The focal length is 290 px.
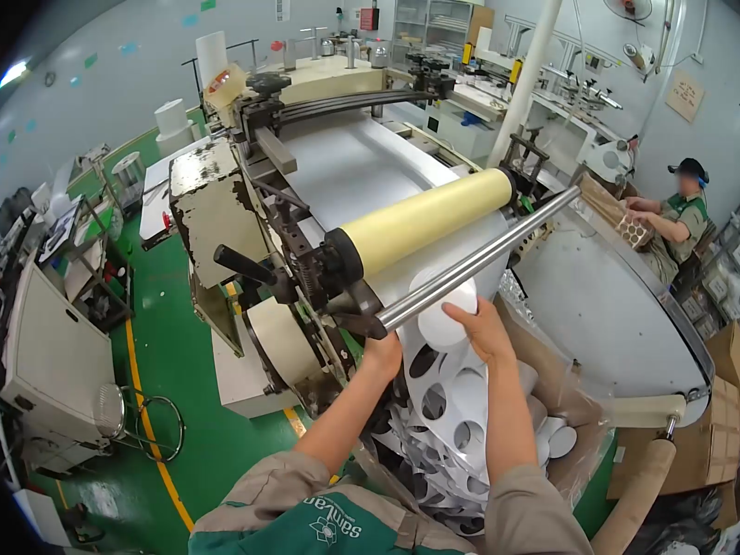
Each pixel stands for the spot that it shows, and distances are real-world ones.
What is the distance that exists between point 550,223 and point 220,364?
1294mm

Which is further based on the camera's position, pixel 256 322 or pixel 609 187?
pixel 609 187

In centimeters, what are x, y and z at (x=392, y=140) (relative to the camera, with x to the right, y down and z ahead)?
(5.5, -36.7, 70.1)

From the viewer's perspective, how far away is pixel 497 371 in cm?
35.6

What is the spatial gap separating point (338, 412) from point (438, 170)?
1.855 feet

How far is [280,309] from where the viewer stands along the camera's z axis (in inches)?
17.15

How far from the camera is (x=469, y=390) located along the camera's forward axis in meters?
0.634

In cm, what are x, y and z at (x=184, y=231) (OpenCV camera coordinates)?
(-35.6, -8.7, 45.7)

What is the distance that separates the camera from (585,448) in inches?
20.22

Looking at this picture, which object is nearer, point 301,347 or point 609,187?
point 301,347

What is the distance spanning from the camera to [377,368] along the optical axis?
377 millimetres

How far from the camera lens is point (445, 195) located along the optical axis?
1.554 ft

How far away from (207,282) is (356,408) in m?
0.442

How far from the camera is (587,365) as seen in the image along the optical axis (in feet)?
2.151

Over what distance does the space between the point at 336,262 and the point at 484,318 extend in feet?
0.754

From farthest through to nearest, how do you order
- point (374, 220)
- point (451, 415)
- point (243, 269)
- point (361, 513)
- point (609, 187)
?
point (609, 187), point (451, 415), point (374, 220), point (243, 269), point (361, 513)

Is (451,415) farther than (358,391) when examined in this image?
Yes

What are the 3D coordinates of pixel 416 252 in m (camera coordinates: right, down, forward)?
(0.075, -0.040, 0.451)

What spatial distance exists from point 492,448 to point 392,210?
384mm

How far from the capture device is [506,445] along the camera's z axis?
11.99 inches

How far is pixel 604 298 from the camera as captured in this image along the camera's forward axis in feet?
1.875

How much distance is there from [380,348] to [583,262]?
609mm

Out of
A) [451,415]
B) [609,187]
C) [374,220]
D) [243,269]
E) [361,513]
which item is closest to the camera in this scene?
[361,513]
